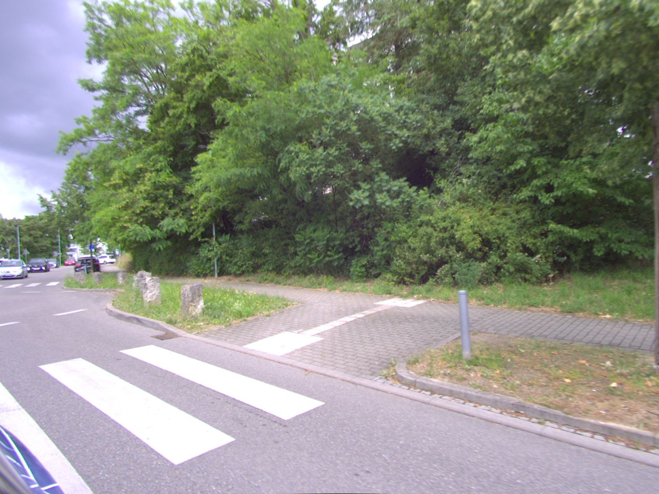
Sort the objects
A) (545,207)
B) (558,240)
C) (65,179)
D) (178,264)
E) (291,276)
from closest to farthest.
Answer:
(558,240) → (545,207) → (291,276) → (178,264) → (65,179)

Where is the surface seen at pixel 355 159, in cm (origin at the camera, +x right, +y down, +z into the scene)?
(73, -236, 1141)

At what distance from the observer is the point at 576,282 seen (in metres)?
8.22

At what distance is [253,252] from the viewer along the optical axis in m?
17.3

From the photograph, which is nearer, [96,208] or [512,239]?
[512,239]

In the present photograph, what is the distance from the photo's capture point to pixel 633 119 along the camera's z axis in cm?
370

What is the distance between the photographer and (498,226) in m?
9.05

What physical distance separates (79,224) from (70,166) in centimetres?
434

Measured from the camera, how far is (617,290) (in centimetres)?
693

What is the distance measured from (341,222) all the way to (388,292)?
17.6ft

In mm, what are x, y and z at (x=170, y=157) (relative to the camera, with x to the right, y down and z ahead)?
(-7764, -4287, 20366)

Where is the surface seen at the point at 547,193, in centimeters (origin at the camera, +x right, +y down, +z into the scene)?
(450, -107, 832)

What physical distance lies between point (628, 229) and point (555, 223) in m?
1.51

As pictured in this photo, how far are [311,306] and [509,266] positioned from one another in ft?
14.5

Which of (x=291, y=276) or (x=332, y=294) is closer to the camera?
(x=332, y=294)

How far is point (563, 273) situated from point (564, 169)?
2.27 m

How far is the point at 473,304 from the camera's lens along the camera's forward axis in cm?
760

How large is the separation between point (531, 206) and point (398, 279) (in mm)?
3658

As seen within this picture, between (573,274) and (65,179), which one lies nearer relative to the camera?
(573,274)

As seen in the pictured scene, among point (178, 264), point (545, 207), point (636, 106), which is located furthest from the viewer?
point (178, 264)

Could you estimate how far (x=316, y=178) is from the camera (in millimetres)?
10895

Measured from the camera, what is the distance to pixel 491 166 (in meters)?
10.4

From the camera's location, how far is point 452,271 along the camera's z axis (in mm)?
9650
